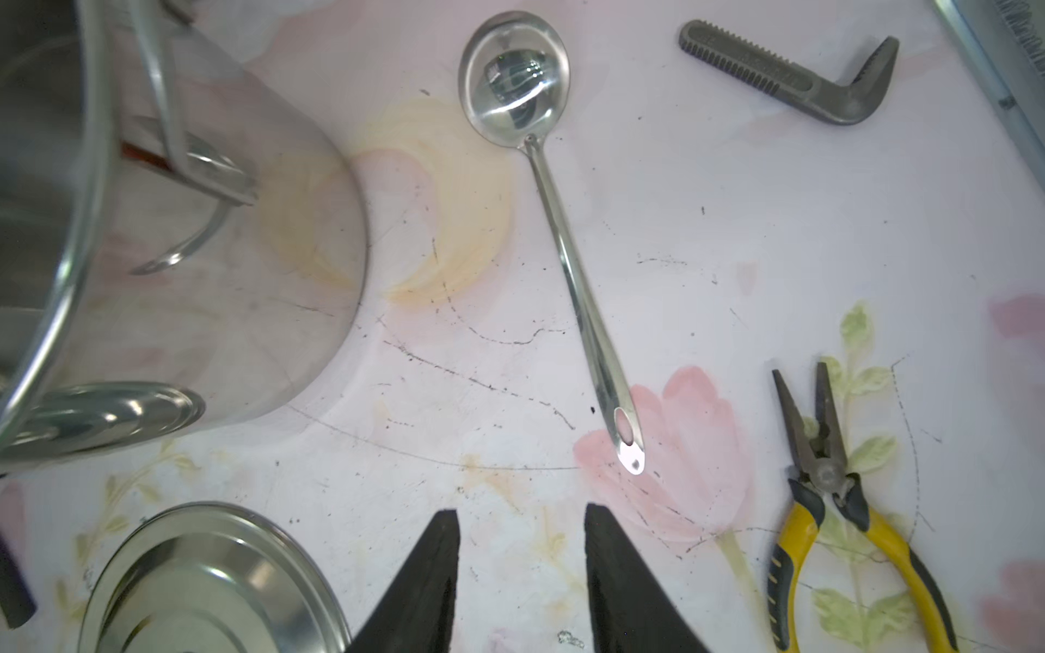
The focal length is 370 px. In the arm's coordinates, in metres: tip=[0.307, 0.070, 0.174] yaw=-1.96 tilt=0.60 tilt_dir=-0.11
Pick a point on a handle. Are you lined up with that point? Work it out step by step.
Handle: pixel (604, 363)
Where the gripper would land if lowered vertically: (563, 426)
Gap right in the image ≈ 0.029 m
Gap up in the image ≈ 0.040 m
Image right, in the arm's axes = (cos(yaw), sin(yaw)) = (cos(-1.96), sin(-1.96)) = (-0.379, -0.925)
Image up, in the arm's axes = (-sin(yaw), cos(yaw)) = (0.925, -0.379)
Move = gap right · image right + gap up · image up = 0.029 · (-0.379, -0.925) + 0.040 · (0.925, -0.379) = (0.026, -0.042) m
Goal = tip + move = (0.307, 0.070) + (0.026, -0.042) = (0.333, 0.028) m
Distance to move = √(0.026² + (-0.042)²) = 0.049 m
Lined up (within 0.02 m)? 0.049 ≥ 0.02, so no
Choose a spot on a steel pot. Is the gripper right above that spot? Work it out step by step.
Steel pot: pixel (183, 229)
Where the gripper would land if lowered vertically: (563, 426)
Gap right in the image ≈ -0.143 m
Gap up in the image ≈ 0.090 m
Image right, in the arm's axes = (cos(yaw), sin(yaw)) = (cos(-1.96), sin(-1.96)) = (-0.379, -0.925)
Image up, in the arm's axes = (-sin(yaw), cos(yaw)) = (0.925, -0.379)
Move = gap right · image right + gap up · image up = -0.143 · (-0.379, -0.925) + 0.090 · (0.925, -0.379) = (0.137, 0.098) m
Goal = tip + move = (0.307, 0.070) + (0.137, 0.098) = (0.444, 0.168) m
Distance to move = √(0.137² + 0.098²) = 0.168 m
Lined up (within 0.02 m)? 0.168 ≥ 0.02, so no
